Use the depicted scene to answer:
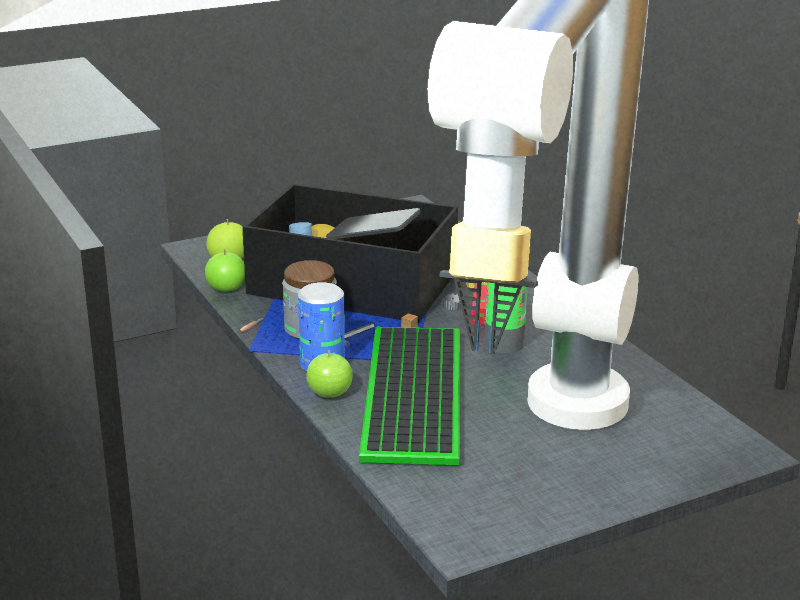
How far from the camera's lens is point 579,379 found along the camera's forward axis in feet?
5.772

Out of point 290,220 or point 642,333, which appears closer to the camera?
point 290,220

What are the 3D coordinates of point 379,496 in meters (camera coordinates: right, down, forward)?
(-0.026, 0.246, 1.624)

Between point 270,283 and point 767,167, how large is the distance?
288.5 cm

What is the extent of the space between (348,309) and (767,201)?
8.371 ft

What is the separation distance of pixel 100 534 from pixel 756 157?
3.755 meters

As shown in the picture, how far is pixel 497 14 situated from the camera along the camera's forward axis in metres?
6.419

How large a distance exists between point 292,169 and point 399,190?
41.7 centimetres

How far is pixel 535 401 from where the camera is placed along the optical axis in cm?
178.6

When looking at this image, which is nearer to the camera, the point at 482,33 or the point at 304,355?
the point at 482,33

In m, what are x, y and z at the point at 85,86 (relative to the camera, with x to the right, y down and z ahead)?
(-0.843, -0.572, 3.471)

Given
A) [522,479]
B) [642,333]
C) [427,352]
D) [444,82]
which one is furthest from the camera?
[642,333]

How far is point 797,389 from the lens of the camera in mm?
3165

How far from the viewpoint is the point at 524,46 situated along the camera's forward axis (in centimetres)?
124.7

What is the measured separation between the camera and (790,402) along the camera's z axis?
3110mm

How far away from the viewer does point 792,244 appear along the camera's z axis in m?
3.941

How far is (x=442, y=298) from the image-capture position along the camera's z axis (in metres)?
2.091
